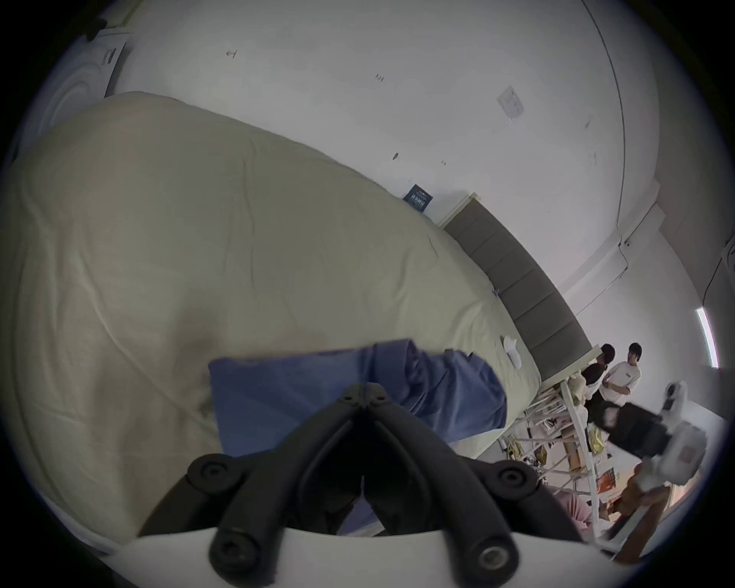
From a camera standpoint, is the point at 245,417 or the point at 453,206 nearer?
the point at 245,417

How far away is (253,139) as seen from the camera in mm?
504

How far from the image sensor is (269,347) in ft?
0.65

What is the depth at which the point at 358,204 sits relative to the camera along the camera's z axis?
0.62 m

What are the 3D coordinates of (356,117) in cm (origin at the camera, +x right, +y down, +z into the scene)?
(-5.6, -83.1, 79.6)

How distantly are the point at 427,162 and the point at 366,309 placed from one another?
1134mm

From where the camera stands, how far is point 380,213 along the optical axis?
2.281ft

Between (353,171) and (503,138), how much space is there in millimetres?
1052

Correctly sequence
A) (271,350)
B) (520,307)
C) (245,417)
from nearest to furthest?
(245,417), (271,350), (520,307)

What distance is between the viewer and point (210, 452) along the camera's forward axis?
0.345ft

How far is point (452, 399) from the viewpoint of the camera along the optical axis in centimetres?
23.9

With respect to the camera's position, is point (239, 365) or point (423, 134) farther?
point (423, 134)

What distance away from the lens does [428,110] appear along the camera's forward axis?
82.1 cm

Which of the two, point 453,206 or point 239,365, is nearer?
point 239,365

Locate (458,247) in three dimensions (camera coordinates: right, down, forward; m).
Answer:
(0.515, -0.270, 1.158)

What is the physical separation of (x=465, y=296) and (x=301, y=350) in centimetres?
63.7

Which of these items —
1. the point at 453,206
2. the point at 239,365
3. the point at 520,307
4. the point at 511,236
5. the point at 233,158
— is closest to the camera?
the point at 239,365

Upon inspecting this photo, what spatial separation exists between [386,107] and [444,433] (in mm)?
1204

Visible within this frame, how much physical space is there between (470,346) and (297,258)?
1.489 feet

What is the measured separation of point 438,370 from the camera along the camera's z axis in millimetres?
260

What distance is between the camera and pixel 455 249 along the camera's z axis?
1095 millimetres

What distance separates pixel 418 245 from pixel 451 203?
878mm

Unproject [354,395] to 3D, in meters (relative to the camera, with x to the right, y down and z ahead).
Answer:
(-0.006, 0.044, 0.088)
